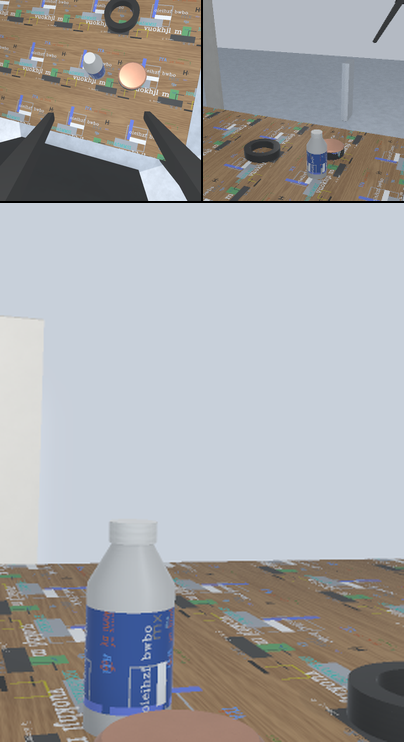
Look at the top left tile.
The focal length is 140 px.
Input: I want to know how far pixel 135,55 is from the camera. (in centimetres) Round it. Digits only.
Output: 47
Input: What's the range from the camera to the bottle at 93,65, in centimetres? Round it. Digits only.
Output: 38
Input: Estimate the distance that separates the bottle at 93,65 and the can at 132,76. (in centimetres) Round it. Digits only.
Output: 13
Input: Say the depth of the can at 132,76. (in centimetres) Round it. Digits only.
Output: 44
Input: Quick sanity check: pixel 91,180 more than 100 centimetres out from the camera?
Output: No.
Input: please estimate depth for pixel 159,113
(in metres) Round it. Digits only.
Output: 0.45
